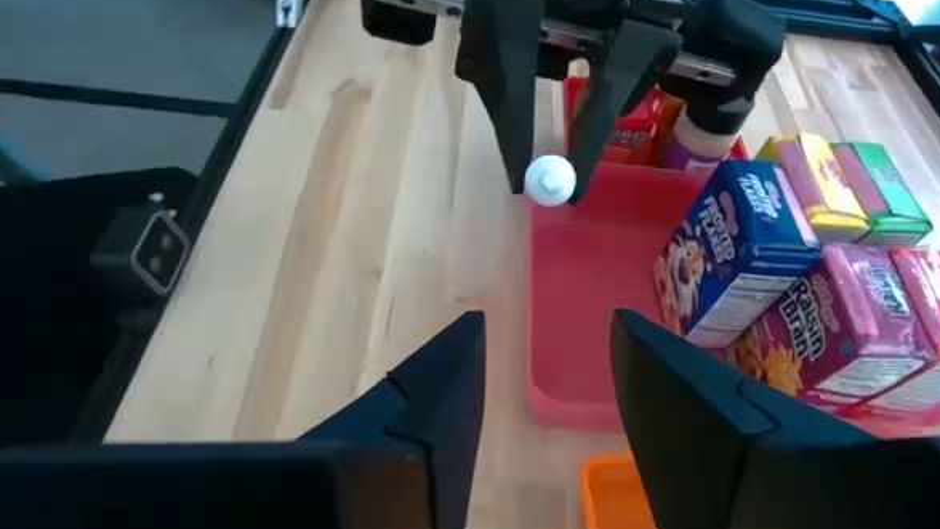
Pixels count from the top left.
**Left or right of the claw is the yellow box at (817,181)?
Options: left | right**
right

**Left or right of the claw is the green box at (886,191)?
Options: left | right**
right

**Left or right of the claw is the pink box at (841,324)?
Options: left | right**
right

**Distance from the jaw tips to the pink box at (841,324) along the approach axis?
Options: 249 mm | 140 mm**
140 mm

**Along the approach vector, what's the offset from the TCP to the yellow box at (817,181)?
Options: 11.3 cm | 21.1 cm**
21.1 cm

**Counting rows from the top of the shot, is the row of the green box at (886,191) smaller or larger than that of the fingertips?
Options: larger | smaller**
smaller

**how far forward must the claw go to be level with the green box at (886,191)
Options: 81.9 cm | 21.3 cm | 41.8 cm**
21.3 cm

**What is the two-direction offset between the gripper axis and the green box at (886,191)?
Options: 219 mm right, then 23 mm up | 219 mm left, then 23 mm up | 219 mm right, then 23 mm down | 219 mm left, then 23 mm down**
219 mm right, then 23 mm down

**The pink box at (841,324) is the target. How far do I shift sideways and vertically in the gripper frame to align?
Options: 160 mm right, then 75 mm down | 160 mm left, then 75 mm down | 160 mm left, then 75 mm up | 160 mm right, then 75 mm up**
160 mm right, then 75 mm down

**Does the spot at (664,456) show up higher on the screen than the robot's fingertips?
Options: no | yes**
no

